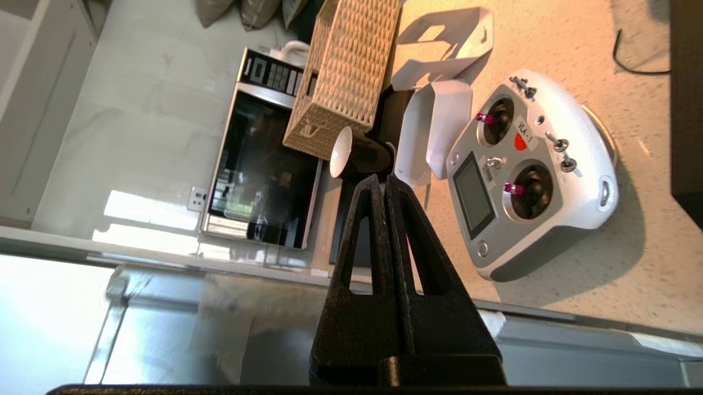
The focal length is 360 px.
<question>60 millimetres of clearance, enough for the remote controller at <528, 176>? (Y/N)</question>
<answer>N.</answer>
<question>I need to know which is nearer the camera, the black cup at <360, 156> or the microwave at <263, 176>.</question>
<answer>The black cup.</answer>
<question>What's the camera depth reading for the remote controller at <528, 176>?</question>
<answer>About 295 millimetres.</answer>
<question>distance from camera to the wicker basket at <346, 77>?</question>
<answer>About 720 millimetres.</answer>
